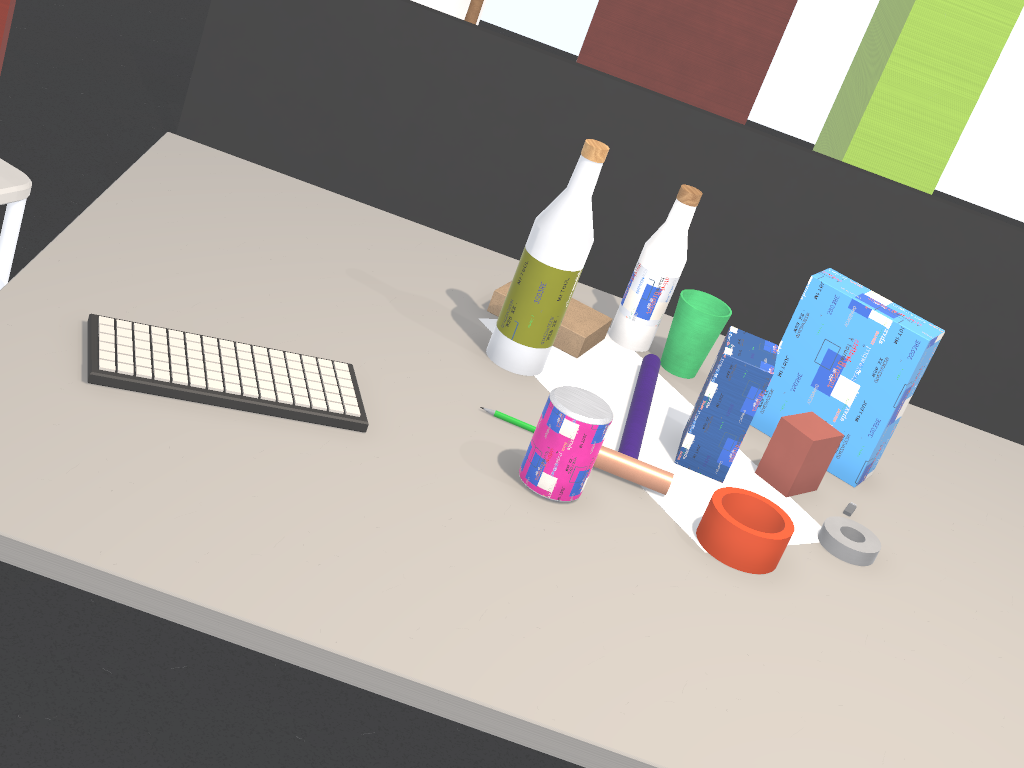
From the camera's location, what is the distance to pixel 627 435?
6.456 feet

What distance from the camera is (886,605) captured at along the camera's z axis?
1.869 m

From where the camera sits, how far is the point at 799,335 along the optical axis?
2103 millimetres

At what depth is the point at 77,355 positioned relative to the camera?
1749 mm

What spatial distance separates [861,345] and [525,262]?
0.431 meters

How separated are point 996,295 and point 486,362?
849 mm

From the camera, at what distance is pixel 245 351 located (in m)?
1.846

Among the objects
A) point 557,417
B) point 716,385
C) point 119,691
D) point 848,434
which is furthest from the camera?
point 119,691

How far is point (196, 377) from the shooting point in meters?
1.758

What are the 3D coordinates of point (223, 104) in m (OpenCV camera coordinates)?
(-0.428, -0.414, 2.462)

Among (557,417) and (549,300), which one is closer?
(557,417)

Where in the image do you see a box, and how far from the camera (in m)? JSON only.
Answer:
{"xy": [848, 368], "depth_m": 2.077}

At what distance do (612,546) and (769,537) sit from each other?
0.176 meters

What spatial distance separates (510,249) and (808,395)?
58.9 centimetres

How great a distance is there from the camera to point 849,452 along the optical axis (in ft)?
6.894

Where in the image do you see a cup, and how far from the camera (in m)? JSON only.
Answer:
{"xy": [693, 332], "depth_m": 2.188}

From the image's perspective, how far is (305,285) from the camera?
208.3cm

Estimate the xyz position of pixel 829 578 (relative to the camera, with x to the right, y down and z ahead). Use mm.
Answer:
(359, 220, 1879)

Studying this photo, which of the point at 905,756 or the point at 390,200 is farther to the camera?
the point at 390,200
